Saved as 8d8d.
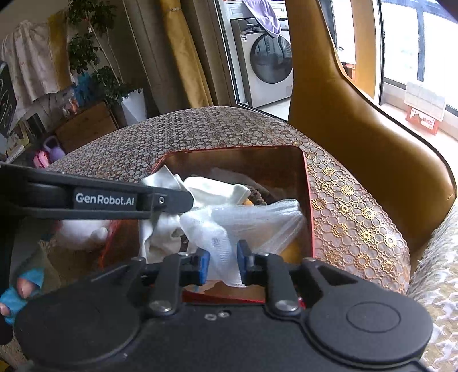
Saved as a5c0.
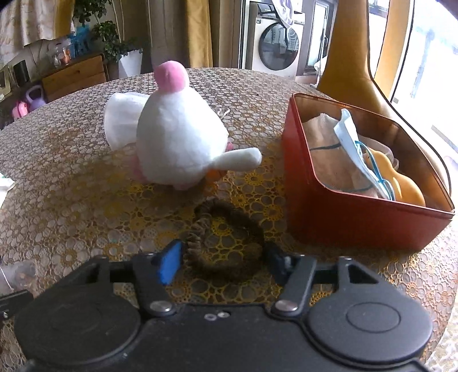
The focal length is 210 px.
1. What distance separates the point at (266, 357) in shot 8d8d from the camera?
Looks like 0.040 meters.
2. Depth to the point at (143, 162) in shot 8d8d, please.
Roughly 0.432 meters from the viewpoint.
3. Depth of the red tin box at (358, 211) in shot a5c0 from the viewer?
I'd estimate 0.134 meters.
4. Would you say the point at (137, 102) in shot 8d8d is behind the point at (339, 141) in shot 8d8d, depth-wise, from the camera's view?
Yes.
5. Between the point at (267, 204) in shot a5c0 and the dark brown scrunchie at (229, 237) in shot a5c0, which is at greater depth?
I think the point at (267, 204) in shot a5c0.
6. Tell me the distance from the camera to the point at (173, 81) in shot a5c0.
About 0.153 meters from the camera.
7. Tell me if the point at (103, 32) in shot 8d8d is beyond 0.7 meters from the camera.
Yes.
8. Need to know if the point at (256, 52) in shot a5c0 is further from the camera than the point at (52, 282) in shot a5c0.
Yes.
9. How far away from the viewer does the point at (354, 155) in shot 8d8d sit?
Depth: 0.533 meters.
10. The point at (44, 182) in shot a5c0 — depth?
I'd estimate 0.221 meters.
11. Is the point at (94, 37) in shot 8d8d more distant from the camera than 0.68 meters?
Yes.
